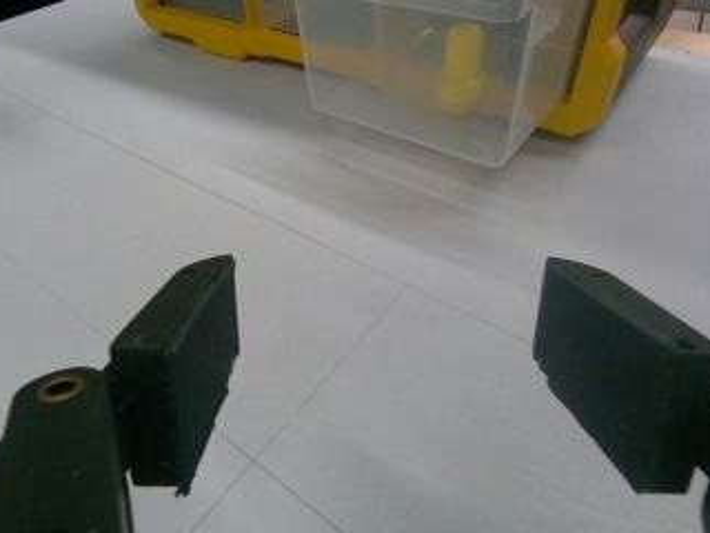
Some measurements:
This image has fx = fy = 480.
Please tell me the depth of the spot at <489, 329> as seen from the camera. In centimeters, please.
19.1 cm
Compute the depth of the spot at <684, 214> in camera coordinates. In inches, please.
9.0 in
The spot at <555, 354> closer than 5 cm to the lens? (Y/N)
N
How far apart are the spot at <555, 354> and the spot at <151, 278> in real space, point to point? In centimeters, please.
18.2 cm
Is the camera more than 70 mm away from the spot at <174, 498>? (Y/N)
Y
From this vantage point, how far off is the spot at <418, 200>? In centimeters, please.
24.7 cm
